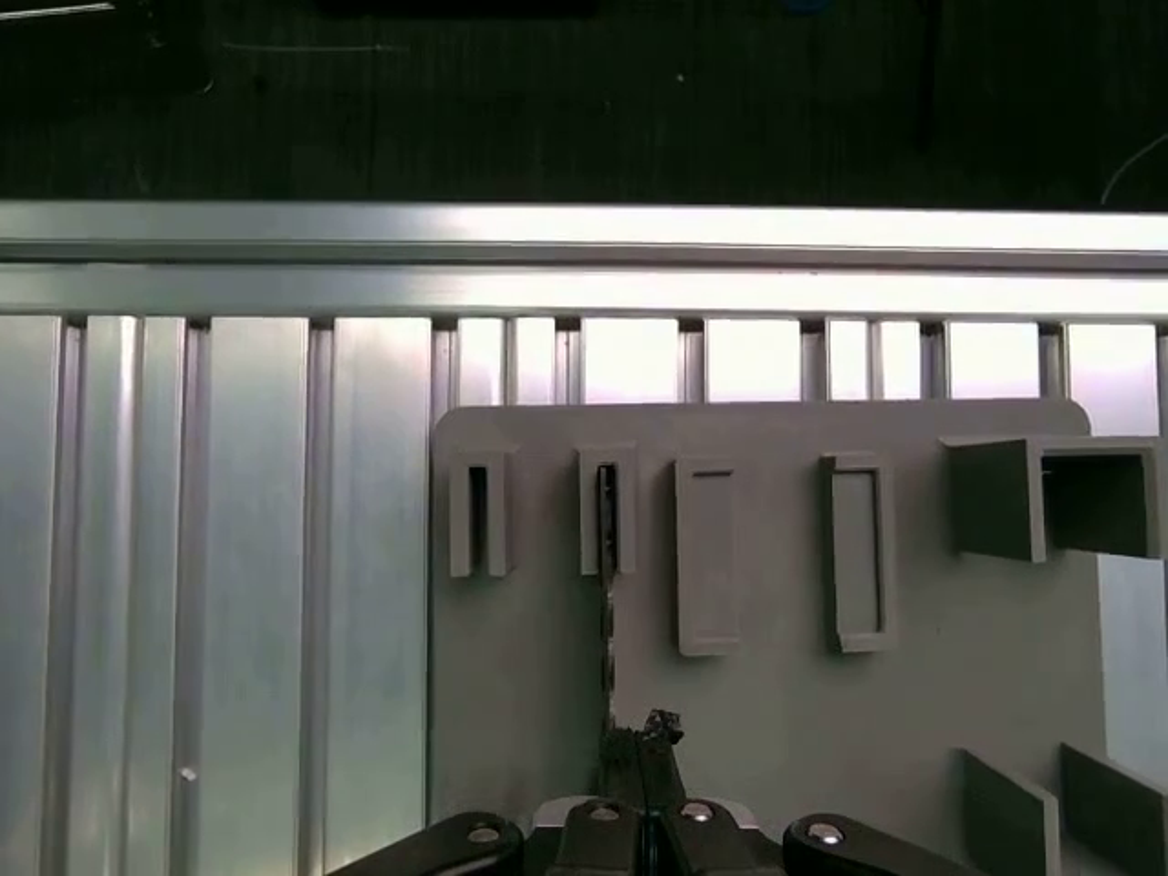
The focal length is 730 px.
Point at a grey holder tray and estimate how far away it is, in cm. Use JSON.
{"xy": [858, 588], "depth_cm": 21.4}
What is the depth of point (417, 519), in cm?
22.7
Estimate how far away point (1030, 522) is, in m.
0.188
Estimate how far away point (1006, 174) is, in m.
1.067
